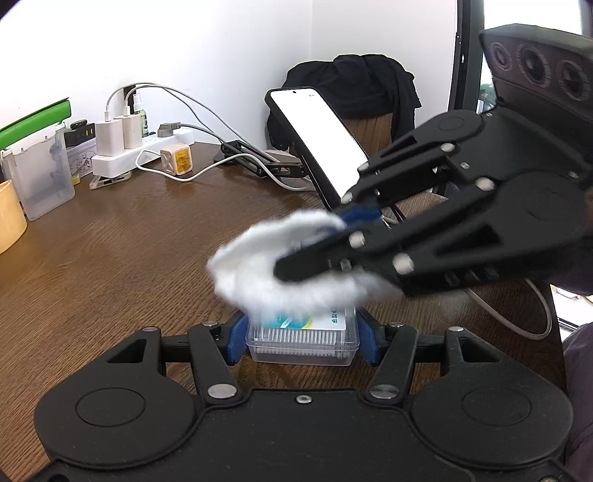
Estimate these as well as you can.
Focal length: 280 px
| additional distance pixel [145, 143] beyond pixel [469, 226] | 32.9 centimetres |
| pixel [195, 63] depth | 66.4 centimetres |
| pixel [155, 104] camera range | 58.6 centimetres |
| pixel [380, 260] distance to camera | 12.0 centimetres |
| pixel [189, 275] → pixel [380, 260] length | 15.7 centimetres |
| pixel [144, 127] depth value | 51.4 centimetres |
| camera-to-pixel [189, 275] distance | 21.3 centimetres |
